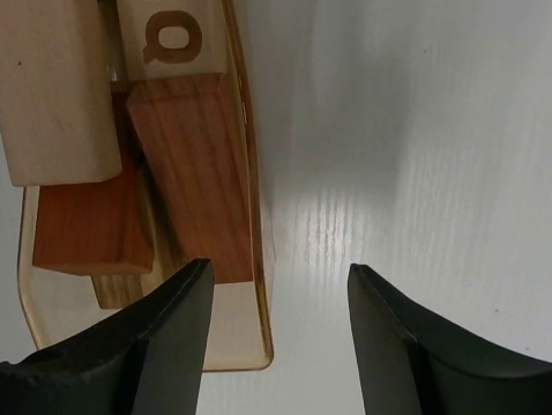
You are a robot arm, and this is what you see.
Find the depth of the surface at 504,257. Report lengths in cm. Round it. The camera is 20 cm from the surface at 504,257.
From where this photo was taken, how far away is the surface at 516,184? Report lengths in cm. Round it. 18 cm or so.
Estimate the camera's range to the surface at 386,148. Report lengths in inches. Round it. Around 7 in.
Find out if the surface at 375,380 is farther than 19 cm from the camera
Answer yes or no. no
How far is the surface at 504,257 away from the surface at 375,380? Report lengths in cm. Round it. Roughly 11 cm in a straight line.
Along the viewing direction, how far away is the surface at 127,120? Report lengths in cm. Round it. 15 cm or so.
